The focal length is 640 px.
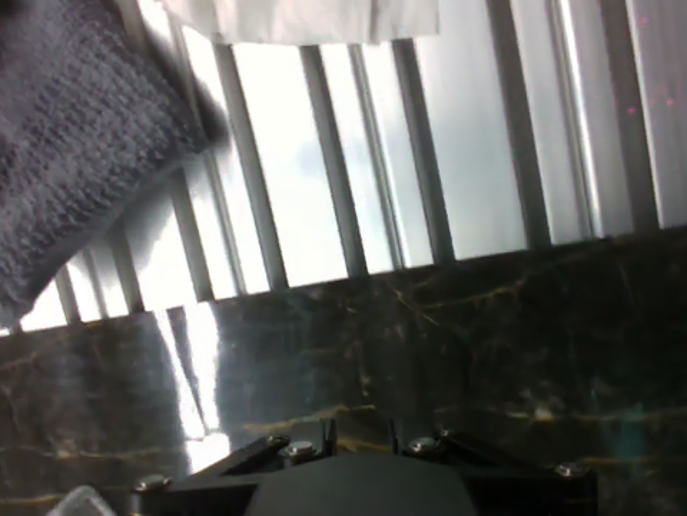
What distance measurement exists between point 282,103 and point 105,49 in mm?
77

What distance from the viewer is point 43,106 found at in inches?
11.41

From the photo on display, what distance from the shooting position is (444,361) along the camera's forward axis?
0.925ft

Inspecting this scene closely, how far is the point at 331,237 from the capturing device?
0.288 metres

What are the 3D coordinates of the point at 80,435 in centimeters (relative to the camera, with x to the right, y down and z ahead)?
(-14.1, 9.5, 35.6)

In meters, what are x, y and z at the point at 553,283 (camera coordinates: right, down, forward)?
(0.085, 0.010, 0.260)

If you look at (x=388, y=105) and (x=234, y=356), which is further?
(x=234, y=356)

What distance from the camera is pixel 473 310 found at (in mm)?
273

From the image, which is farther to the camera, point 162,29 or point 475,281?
point 162,29

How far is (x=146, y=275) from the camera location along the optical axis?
0.324m

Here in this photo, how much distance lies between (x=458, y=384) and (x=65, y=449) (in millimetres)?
222

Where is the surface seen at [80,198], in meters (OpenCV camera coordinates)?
(-0.110, -0.025, 0.277)

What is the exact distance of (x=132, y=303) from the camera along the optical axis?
33.0cm

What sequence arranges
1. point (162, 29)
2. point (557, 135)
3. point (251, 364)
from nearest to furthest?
point (557, 135)
point (162, 29)
point (251, 364)

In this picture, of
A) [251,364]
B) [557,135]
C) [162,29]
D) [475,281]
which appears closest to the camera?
[557,135]

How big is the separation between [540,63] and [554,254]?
0.075m

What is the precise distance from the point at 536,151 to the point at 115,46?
0.181m

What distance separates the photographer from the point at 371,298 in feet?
0.943

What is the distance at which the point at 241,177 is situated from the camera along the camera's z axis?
0.973 feet

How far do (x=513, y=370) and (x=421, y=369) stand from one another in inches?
1.57

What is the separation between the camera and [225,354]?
1.043 ft

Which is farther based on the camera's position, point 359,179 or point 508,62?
point 359,179

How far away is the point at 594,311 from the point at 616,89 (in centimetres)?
8.7
